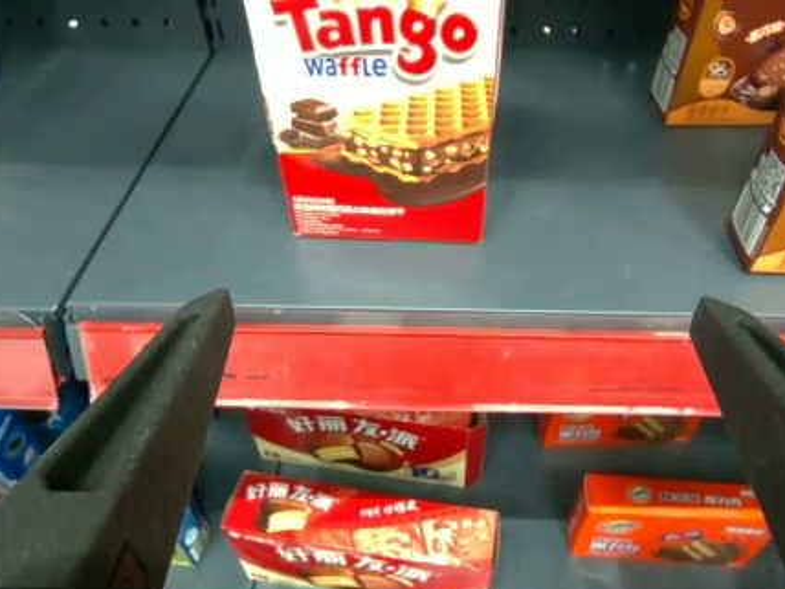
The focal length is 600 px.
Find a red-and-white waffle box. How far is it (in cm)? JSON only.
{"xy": [409, 446], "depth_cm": 65.2}
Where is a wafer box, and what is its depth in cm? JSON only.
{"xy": [681, 522], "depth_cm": 59.4}
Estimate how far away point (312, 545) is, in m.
0.539
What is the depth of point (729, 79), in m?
0.393
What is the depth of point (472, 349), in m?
0.300
